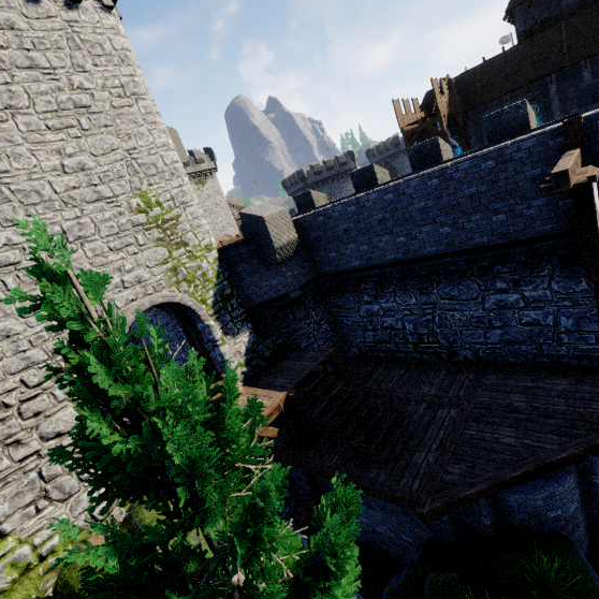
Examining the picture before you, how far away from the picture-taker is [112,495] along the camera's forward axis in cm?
328

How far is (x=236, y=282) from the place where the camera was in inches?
533

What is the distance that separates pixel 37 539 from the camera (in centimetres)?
794

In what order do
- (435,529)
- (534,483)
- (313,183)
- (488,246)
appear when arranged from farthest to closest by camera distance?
(313,183), (488,246), (435,529), (534,483)

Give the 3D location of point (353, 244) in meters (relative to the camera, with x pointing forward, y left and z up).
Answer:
(13.03, -2.07, 2.10)

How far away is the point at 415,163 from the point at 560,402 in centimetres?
1024

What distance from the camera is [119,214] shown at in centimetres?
1061

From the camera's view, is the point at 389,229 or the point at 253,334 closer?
the point at 389,229

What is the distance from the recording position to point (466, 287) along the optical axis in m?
11.5

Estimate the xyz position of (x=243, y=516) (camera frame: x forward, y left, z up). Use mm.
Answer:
(2966, 485, -1877)

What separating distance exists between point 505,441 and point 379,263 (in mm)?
6710

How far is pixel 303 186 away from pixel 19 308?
6117cm

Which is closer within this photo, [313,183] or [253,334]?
[253,334]

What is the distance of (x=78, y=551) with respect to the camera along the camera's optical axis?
2617 mm

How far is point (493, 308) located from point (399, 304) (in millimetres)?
3288

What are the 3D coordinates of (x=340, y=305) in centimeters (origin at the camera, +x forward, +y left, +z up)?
(1544, -187, -26)

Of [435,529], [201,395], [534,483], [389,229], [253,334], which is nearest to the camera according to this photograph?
[201,395]

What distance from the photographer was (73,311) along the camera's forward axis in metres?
2.81

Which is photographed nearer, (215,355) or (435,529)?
(435,529)

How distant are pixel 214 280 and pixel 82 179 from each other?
500 cm

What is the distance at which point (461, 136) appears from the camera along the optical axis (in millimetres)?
28422

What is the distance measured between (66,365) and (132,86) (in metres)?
8.94

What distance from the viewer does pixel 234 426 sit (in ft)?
10.7
